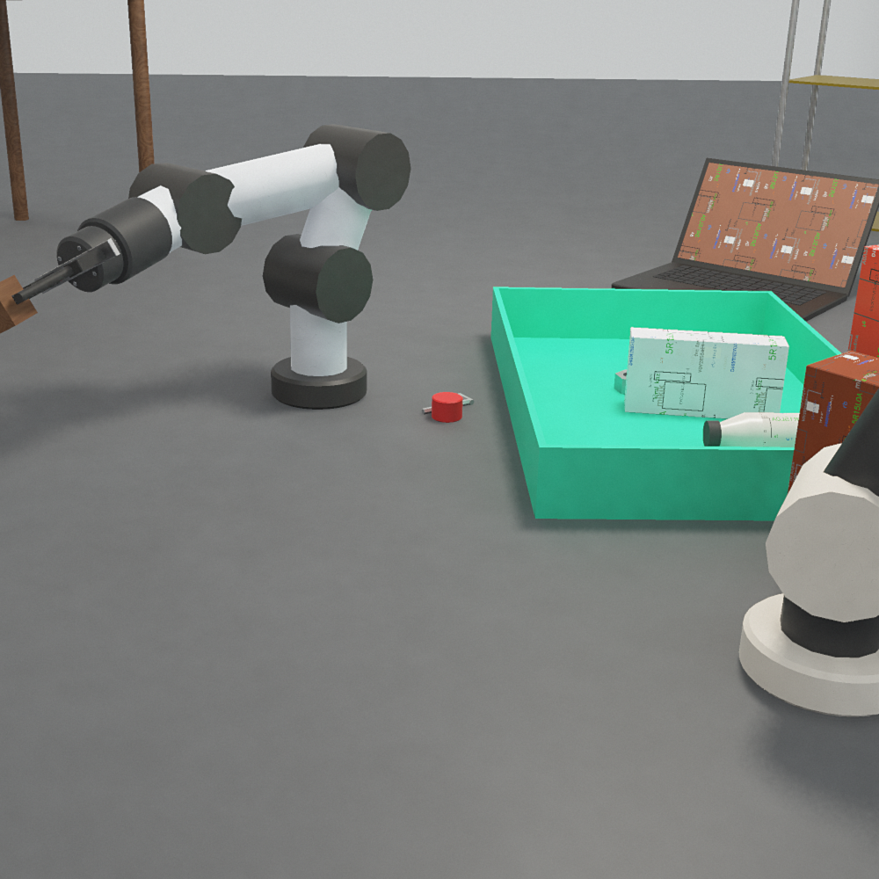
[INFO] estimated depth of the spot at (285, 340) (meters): 1.67
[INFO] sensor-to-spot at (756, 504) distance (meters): 1.16
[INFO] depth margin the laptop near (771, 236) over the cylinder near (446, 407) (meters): 0.66
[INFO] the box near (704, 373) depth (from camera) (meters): 1.40
